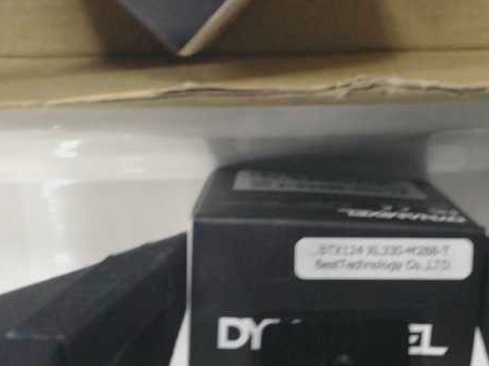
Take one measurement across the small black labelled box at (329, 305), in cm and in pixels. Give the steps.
True span ≈ 5.7 cm
Endpoints: (190, 303), (477, 309)
Span in pixels = √((477 − 190)² + (309 − 303)²) = 287 px
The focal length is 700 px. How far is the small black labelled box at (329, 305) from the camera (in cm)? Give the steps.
Distance = focal length × true span ÷ span in pixels = 700 × 5.7 ÷ 287 = 13.9 cm
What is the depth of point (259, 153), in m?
0.173
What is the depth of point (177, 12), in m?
0.123
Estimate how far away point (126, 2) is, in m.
0.122
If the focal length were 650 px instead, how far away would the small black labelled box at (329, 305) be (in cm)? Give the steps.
Distance = focal length × true span ÷ span in pixels = 650 × 5.7 ÷ 287 = 12.9 cm
